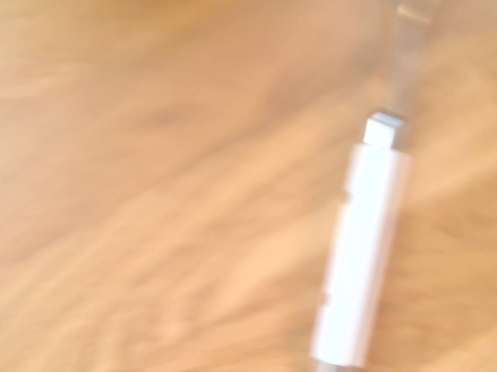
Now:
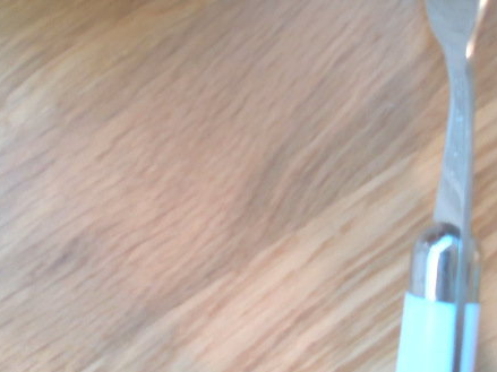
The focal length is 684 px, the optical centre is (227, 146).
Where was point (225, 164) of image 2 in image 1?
[257, 71]
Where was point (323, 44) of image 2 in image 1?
[320, 10]
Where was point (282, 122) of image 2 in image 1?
[293, 51]
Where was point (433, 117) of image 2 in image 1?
[378, 58]
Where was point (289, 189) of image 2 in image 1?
[293, 89]
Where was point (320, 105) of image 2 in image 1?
[315, 44]
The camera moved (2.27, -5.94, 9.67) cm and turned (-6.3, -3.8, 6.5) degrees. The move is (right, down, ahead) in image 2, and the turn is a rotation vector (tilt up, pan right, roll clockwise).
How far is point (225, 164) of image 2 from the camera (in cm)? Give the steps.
Match in image 1: (257, 71)
Lens distortion: small
Without the rotation = (257, 71) rotated by (6.3, 3.8, -6.5) degrees = (290, -12)
Disparity in y = -12 - 164 = -176 px
Pixels from centre = -12 - 146 = -158 px
Depth = (focal length × move down - pixels from centre × move ahead) / disparity = (684 × (-5.94) - (-158) × 9.67) / (-176) = (-4062.96 - (-1527.86)) / (-176) = -2535.1 / (-176) = 14.4 cm
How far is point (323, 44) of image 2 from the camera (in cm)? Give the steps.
Match in image 1: (320, 10)
Lens distortion: small
Without the rotation = (320, 10) rotated by (6.3, 3.8, -6.5) degrees = (349, -85)
Disparity in y = -85 - 44 = -129 px
Pixels from centre = -85 - 146 = -231 px
Depth = (focal length × move down - pixels from centre × move ahead) / disparity = (684 × (-5.94) - (-231) × 9.67) / (-129) = (-4062.96 - (-2233.77)) / (-129) = -1829.19 / (-129) = 14.2 cm
